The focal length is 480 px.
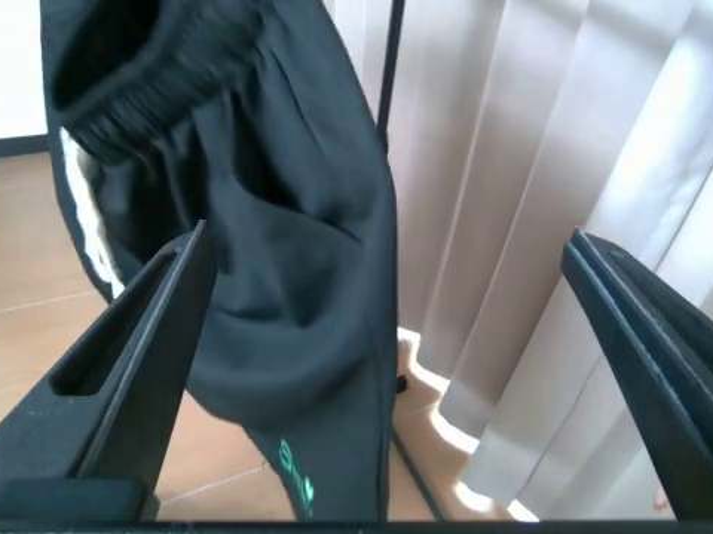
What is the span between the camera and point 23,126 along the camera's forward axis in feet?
6.968

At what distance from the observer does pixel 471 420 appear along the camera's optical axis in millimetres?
1328

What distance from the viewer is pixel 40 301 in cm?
156.9

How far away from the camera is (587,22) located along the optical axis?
2.290 feet

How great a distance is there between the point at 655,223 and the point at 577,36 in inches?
12.47

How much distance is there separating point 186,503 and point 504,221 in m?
1.032

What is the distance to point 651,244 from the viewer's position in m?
0.704

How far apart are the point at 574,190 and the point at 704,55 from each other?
0.936 ft

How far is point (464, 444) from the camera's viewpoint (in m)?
1.392

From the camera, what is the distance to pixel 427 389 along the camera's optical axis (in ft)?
5.015

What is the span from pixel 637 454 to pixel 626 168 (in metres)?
0.516

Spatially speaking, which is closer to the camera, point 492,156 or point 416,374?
point 492,156

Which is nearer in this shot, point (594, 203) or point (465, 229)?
point (594, 203)

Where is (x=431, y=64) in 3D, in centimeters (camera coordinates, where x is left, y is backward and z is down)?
(-17.3, -108.8, -46.6)

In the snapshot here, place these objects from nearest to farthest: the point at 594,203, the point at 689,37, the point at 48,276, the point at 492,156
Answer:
the point at 689,37, the point at 594,203, the point at 492,156, the point at 48,276

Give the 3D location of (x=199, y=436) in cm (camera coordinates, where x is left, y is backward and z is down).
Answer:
(44.0, -133.0, 47.8)

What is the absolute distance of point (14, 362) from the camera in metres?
1.385

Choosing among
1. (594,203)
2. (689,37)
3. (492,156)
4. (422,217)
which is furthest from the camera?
(422,217)

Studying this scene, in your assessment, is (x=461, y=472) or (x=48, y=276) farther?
(x=48, y=276)

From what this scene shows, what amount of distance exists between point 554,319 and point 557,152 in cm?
31.9

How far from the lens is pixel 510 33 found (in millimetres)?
850

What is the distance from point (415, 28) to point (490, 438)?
3.290ft

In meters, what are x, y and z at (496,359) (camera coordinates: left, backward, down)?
(-0.340, -1.145, 0.225)
